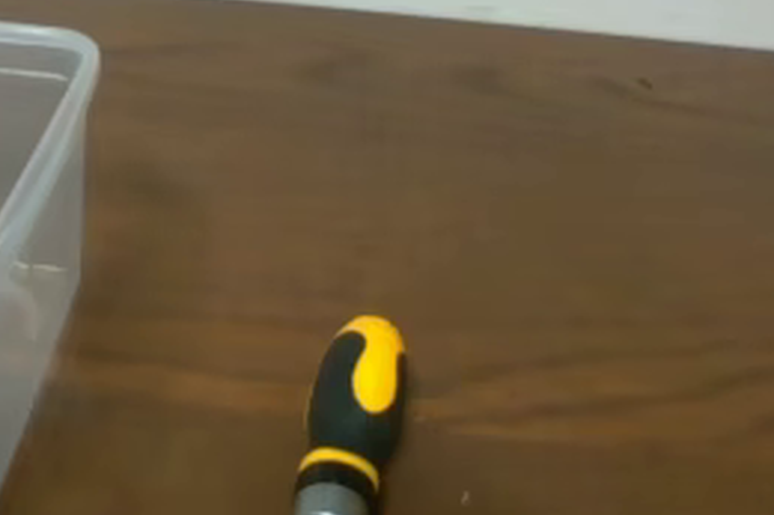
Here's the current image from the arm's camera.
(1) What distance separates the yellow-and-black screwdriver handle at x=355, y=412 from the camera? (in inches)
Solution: approximately 11.7 in
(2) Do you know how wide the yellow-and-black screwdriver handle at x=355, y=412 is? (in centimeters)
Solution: approximately 2.9 cm
